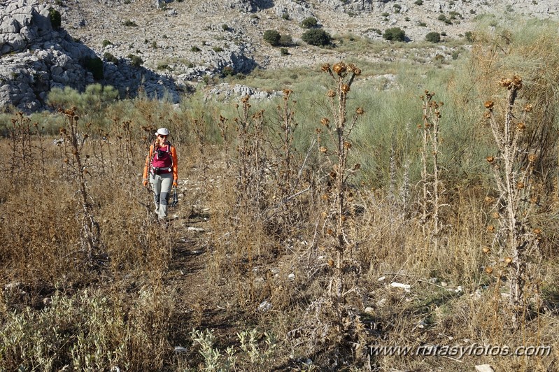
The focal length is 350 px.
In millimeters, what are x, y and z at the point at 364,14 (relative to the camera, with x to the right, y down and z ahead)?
(10641, -21413, 43500)

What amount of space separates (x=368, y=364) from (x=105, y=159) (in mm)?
8323

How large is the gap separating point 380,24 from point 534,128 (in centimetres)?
4027

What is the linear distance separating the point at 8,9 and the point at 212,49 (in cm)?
1202

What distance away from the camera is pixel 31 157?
6.27 metres

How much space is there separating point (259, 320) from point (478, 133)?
402 centimetres

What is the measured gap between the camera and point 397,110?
216 inches

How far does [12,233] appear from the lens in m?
3.75

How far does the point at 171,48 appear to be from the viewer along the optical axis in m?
26.2

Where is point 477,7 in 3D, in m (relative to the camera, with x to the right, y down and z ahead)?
(23.78, -21.47, 41.91)

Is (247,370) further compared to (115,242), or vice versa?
(115,242)

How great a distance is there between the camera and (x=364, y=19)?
42219 millimetres

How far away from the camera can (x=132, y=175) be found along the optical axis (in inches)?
243

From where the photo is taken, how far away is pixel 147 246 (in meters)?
3.85

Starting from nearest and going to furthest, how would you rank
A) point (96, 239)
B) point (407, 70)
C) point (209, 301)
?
point (209, 301)
point (96, 239)
point (407, 70)

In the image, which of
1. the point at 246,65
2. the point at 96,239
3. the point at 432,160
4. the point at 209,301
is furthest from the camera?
the point at 246,65

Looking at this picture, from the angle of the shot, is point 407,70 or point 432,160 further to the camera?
point 407,70

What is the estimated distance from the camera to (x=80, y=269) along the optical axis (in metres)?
3.54

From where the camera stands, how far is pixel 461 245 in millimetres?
3303

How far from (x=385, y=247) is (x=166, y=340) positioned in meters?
2.17

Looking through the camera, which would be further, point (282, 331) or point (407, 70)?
point (407, 70)

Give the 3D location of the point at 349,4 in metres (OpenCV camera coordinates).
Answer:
(8.91, -23.12, 44.44)

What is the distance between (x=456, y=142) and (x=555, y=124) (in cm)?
118
